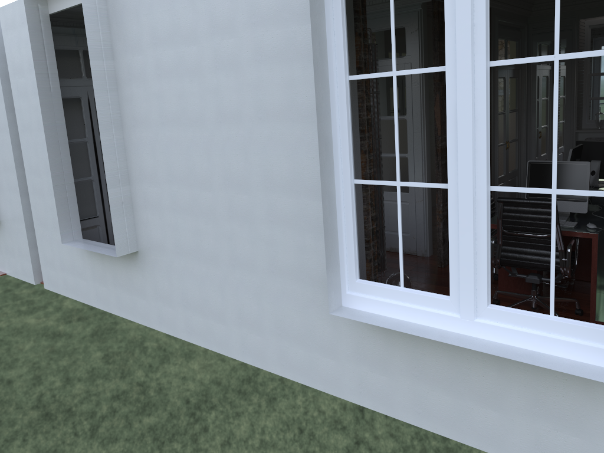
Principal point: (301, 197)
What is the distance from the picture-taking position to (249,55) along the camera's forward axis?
327 cm

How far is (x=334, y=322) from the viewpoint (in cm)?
323

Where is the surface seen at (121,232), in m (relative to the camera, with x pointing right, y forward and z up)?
(-1.50, 4.36, -0.29)

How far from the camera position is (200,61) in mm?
3566

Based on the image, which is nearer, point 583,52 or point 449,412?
point 583,52

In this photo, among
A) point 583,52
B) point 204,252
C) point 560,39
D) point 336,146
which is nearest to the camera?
point 583,52

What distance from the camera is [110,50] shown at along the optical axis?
4184mm

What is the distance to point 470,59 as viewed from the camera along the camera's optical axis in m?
2.27

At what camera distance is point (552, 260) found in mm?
2248

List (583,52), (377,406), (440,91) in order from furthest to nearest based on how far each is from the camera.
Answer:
(440,91), (377,406), (583,52)

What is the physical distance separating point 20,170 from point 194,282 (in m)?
3.05

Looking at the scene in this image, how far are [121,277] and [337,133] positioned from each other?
2.90 meters

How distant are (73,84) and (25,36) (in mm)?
681

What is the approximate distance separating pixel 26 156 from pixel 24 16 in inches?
56.2

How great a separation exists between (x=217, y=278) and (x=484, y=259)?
210 centimetres

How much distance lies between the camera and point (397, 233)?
619 centimetres

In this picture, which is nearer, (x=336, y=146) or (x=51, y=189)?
(x=336, y=146)

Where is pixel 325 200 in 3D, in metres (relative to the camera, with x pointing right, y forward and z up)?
(0.13, 2.80, -0.02)

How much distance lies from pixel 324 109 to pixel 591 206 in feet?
10.6

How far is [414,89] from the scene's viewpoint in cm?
570

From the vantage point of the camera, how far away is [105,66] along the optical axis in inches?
164

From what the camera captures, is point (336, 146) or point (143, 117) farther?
point (143, 117)

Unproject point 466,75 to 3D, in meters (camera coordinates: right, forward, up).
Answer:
(0.72, 2.30, 0.54)
